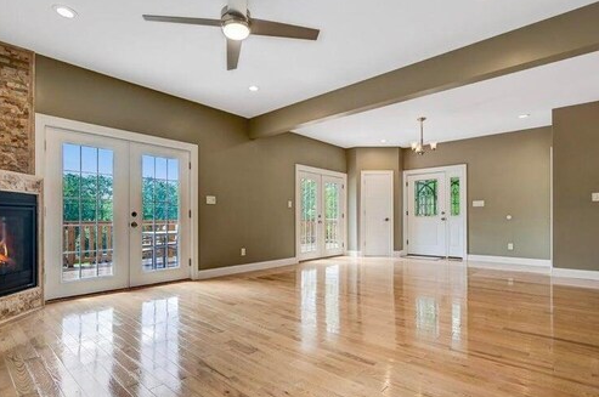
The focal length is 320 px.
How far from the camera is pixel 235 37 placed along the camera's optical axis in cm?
239

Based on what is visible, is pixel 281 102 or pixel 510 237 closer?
pixel 281 102

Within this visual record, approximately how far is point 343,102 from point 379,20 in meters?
1.57

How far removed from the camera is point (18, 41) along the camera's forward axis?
337 cm

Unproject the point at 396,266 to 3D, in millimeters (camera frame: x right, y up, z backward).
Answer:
(2011, -1428, -6623)

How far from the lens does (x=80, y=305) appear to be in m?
3.54

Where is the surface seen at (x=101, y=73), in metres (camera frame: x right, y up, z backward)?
(-2.60, 1.63, -4.13)

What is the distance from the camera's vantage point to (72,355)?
89.3 inches

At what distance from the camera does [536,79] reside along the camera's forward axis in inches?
173

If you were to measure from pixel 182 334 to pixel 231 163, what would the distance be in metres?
3.56

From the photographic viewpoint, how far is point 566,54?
3040 mm

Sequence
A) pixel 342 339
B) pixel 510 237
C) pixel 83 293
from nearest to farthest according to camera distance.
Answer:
pixel 342 339
pixel 83 293
pixel 510 237

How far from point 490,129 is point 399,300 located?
495cm

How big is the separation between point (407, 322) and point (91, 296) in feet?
12.5

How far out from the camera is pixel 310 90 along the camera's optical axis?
4.75 meters

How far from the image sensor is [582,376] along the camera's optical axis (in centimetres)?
206

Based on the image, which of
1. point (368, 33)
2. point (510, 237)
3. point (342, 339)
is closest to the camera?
point (342, 339)

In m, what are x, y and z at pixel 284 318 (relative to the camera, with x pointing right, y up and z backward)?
(-0.15, -1.23, -3.18)

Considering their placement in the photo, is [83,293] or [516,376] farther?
[83,293]

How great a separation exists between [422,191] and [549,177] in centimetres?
259

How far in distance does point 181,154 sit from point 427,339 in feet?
13.9

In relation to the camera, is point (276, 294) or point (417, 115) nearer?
point (276, 294)

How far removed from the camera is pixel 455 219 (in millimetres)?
7842
